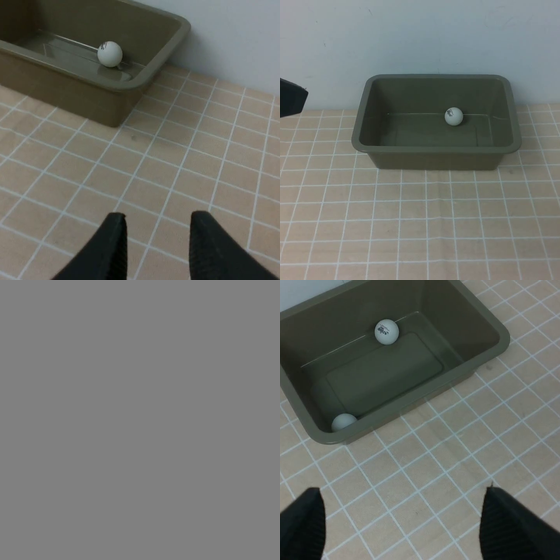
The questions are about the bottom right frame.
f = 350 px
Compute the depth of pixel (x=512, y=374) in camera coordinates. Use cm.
About 59.4 cm.
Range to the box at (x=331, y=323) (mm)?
545 mm from the camera.
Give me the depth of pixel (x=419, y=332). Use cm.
It's about 61.9 cm away.
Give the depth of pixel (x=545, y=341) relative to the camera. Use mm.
Depth: 637 mm.
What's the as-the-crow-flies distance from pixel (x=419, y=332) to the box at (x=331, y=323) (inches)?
Close to 6.2 in.
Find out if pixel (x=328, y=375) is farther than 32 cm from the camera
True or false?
True.
